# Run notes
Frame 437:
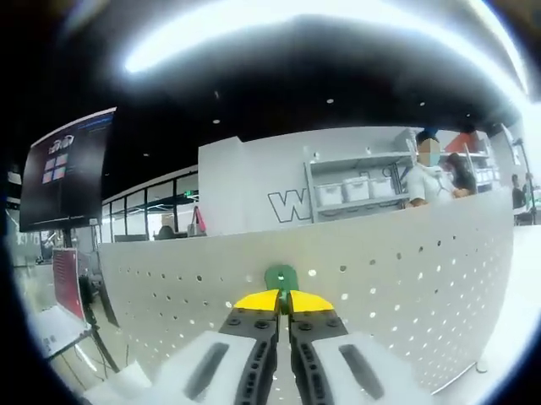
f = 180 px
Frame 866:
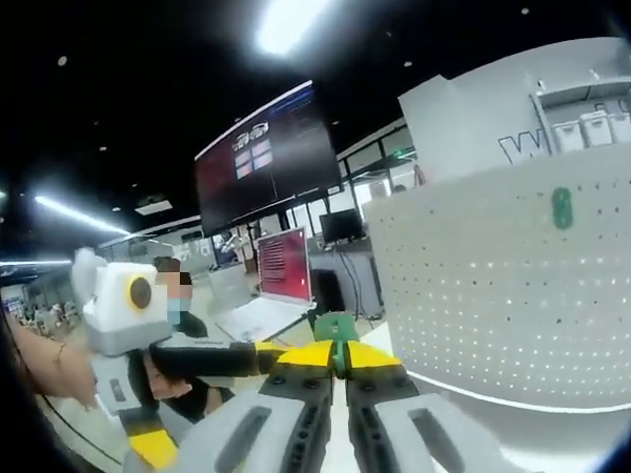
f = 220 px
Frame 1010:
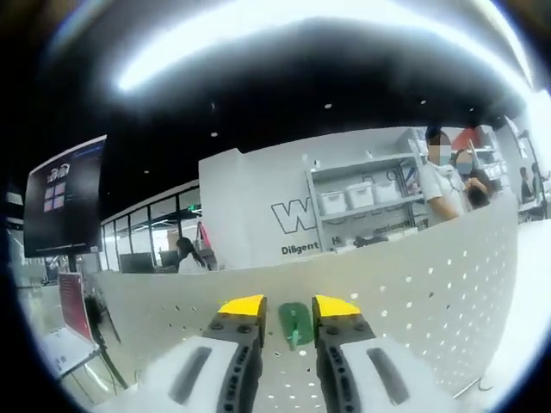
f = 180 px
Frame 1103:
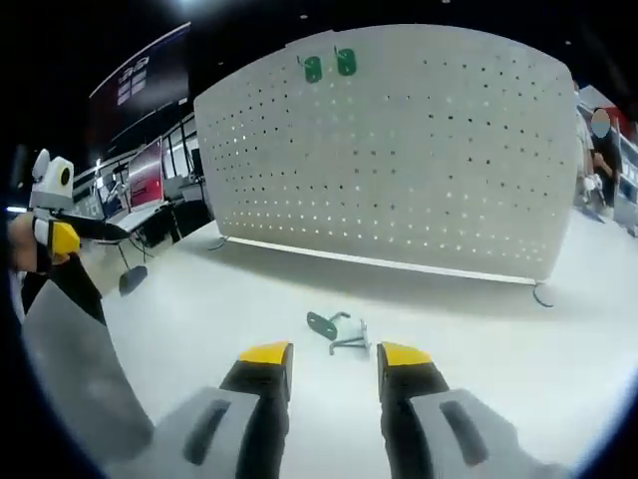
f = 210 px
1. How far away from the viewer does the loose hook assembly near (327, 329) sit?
0.22 m
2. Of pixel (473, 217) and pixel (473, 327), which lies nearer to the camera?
pixel (473, 327)
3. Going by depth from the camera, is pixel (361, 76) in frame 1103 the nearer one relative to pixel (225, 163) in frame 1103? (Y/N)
Y
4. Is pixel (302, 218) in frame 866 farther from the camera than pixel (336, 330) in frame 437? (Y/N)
Y
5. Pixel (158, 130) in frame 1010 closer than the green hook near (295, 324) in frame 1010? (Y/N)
N
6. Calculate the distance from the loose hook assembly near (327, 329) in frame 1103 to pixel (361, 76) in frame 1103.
0.32 m
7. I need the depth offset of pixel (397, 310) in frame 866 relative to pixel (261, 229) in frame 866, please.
-3.91 m
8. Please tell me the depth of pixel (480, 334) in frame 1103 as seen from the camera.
0.19 m
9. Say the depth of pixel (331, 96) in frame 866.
2.52 m
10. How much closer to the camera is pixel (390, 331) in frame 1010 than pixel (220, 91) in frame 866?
1.80 m
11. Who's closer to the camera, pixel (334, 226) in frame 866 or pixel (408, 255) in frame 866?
pixel (408, 255) in frame 866
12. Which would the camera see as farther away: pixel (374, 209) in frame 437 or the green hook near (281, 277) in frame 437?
pixel (374, 209) in frame 437
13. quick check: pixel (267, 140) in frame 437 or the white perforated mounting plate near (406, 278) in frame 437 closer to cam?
the white perforated mounting plate near (406, 278) in frame 437
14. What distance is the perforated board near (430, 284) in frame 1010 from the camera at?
0.12 m
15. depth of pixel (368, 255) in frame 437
0.13 m
